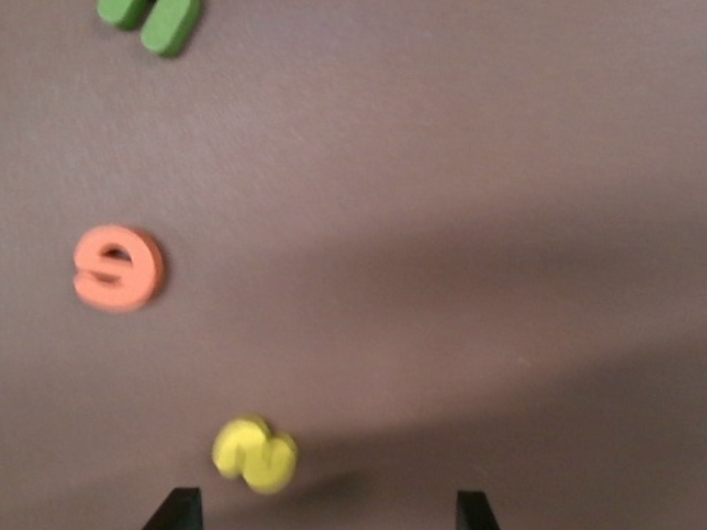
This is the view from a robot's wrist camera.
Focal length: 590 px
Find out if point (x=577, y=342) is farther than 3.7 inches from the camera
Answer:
yes
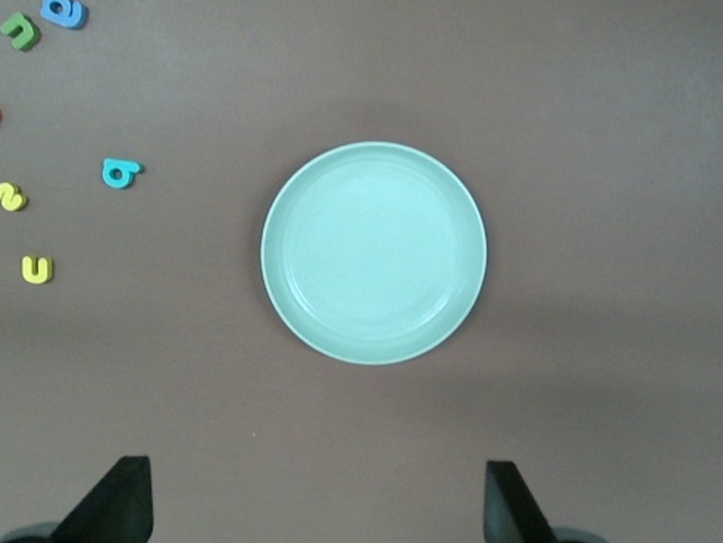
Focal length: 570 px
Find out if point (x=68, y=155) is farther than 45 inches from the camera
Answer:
no
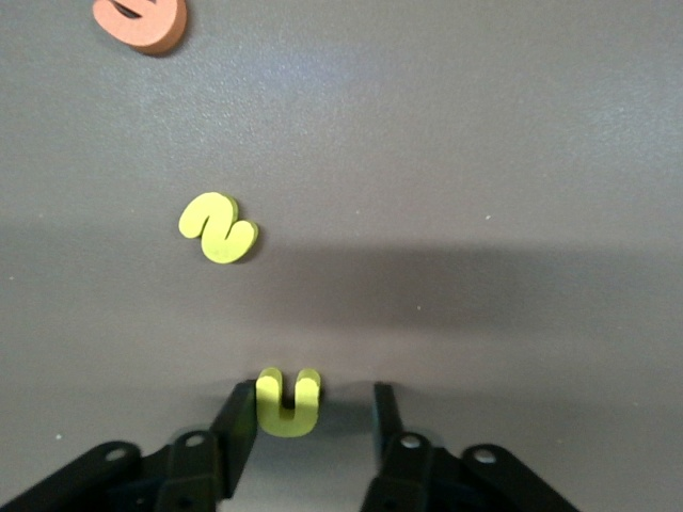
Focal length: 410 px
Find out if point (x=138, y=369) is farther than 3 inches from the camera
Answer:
yes
